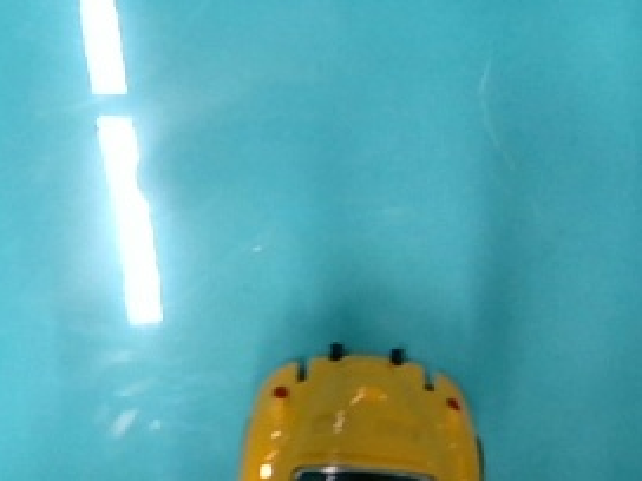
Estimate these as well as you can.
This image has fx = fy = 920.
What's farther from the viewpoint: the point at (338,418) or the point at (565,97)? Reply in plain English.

The point at (565,97), it's more distant.

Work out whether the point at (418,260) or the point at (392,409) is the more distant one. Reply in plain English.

The point at (418,260), it's more distant.

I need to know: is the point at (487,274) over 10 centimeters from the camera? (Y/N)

Y.

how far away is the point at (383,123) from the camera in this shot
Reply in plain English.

About 18.3 centimeters.

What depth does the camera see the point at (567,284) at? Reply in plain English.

18.7 centimeters, roughly.

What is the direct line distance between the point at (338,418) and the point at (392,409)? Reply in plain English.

About 1.0 centimeters, straight-line.

